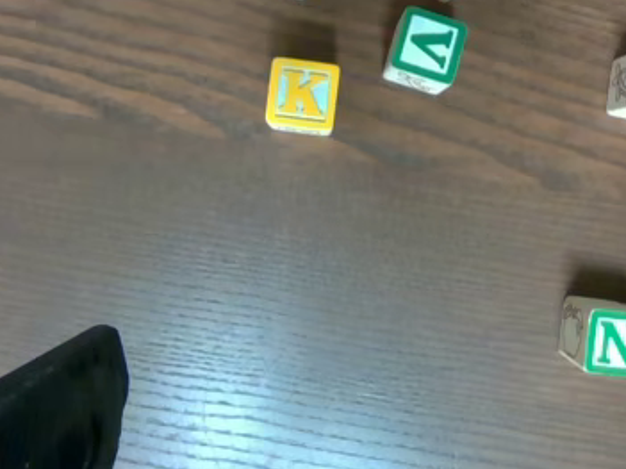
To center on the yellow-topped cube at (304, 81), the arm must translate left.
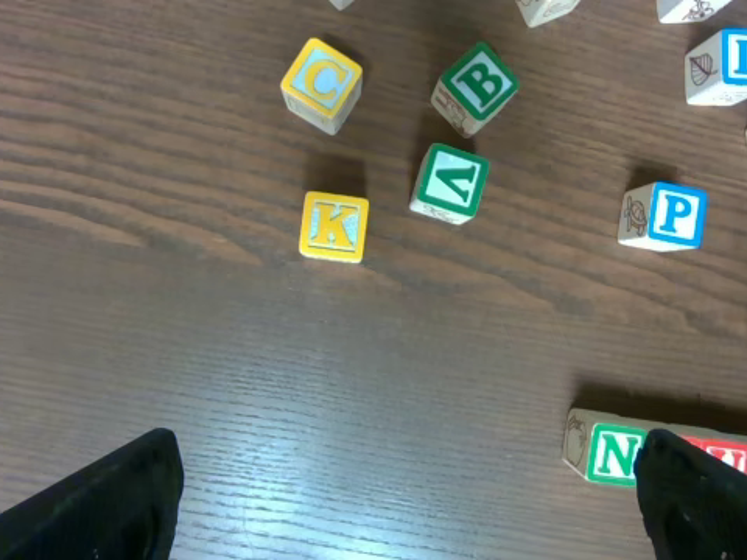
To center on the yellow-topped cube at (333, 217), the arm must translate left.
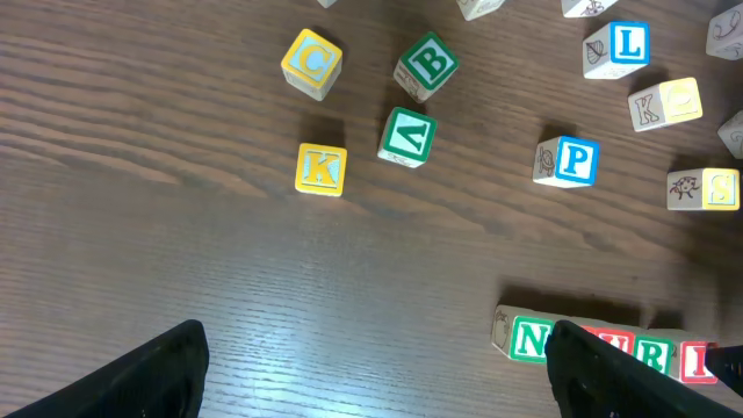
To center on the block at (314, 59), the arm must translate left.
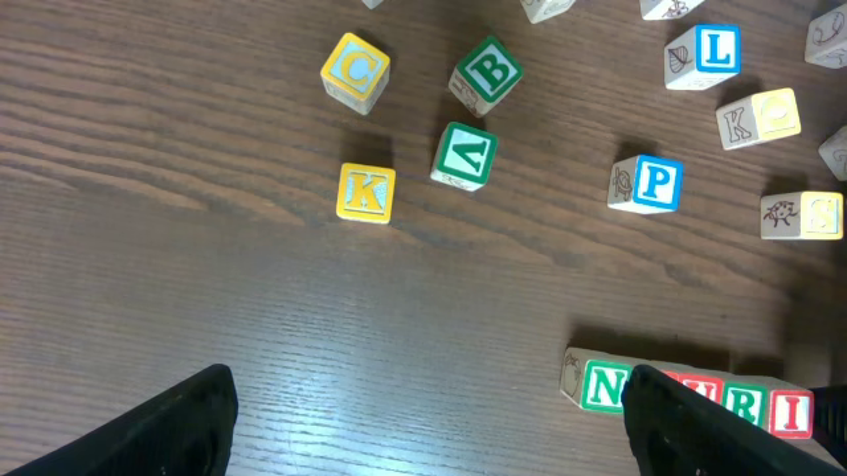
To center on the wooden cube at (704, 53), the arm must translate right.
